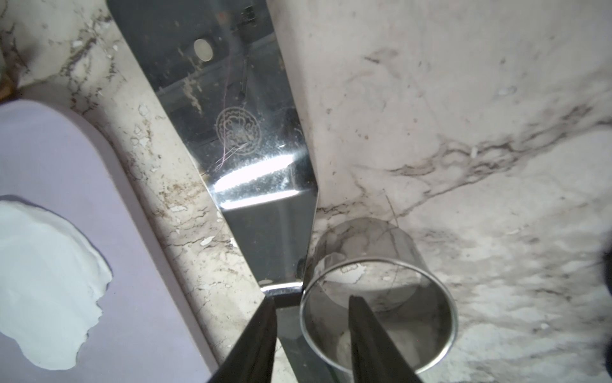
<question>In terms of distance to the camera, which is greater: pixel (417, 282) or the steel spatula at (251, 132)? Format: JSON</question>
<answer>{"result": "pixel (417, 282)"}</answer>
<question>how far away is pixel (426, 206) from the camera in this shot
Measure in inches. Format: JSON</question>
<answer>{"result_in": 4.4}</answer>
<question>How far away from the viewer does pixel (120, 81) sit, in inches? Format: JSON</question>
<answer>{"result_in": 4.4}</answer>
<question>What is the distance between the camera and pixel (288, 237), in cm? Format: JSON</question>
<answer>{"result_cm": 12.3}</answer>
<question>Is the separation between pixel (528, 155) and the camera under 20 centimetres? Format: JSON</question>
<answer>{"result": true}</answer>
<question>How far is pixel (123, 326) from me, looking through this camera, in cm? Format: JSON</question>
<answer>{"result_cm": 17.6}</answer>
